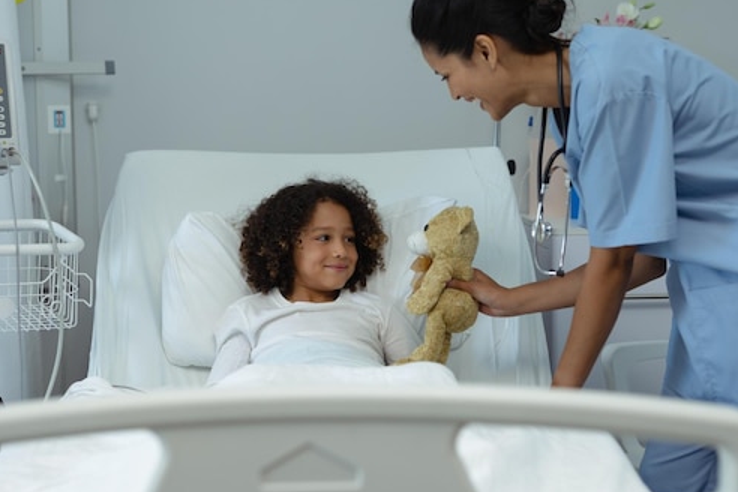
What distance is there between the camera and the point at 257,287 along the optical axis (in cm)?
248

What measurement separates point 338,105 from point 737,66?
1301 millimetres

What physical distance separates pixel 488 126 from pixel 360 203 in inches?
38.8

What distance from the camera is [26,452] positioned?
1441mm

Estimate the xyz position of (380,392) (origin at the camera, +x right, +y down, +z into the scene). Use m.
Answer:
(0.01, 0.13, 0.97)

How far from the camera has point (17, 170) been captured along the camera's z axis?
2.68 m

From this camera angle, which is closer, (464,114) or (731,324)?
(731,324)

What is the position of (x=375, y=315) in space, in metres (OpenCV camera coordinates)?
(0.01, 0.15, 2.41)

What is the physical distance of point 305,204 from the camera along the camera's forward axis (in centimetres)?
251

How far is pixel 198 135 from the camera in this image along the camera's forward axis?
10.7ft

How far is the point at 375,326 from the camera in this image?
240cm

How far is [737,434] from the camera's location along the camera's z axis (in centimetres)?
97

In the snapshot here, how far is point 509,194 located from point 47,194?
1.34 metres

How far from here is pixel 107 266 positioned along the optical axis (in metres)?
2.59

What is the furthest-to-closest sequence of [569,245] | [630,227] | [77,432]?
[569,245] → [630,227] → [77,432]

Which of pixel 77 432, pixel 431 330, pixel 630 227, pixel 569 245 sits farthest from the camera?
pixel 569 245

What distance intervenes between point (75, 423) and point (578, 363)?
3.38ft

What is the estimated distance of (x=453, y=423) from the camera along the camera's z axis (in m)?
0.98

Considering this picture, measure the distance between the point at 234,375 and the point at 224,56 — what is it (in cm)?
170

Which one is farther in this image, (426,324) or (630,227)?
(426,324)

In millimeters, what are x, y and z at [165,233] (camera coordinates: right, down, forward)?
(-490, -31, 2664)

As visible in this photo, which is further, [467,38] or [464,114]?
[464,114]

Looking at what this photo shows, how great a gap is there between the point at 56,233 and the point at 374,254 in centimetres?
71
